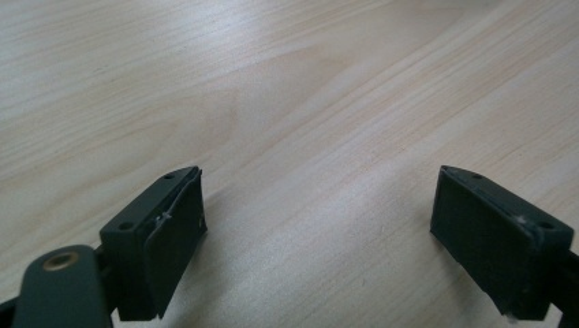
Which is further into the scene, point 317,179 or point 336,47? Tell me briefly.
In this photo, of point 317,179 and point 336,47, the more distant one is point 336,47.
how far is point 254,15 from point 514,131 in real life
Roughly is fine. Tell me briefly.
The segment joining point 514,131 and point 254,15 has a length of 0.14 m.
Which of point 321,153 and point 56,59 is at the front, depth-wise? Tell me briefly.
Between point 321,153 and point 56,59, the one more in the foreground is point 321,153.
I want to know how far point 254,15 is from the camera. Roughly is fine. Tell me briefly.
In camera coordinates, point 254,15 has a depth of 0.16 m.
